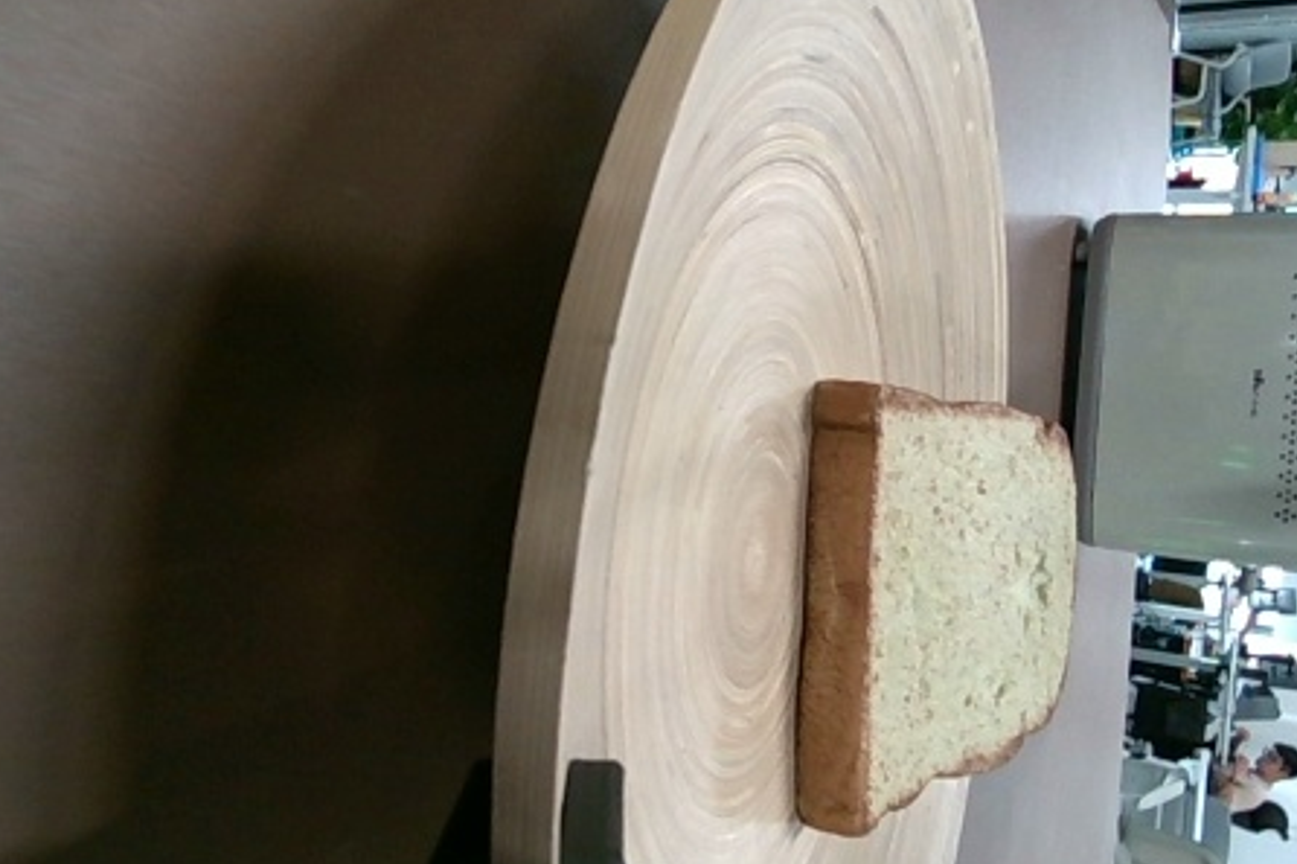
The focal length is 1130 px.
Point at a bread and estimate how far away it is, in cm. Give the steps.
Location: (955, 594)
Opposite edges: (929, 785), (947, 401)
Apparent span = √((947 − 929)² + (785 − 401)²) = 384 px
True span ≈ 10.8 cm
Depth = focal length × true span ÷ apparent span = 1130 × 10.8 ÷ 384 = 31.8 cm
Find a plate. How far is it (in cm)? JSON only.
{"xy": [806, 245], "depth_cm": 27.0}
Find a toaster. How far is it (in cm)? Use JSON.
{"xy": [1219, 388], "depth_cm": 75.1}
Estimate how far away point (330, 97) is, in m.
0.172
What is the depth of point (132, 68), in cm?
14.2
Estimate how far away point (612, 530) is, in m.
0.195
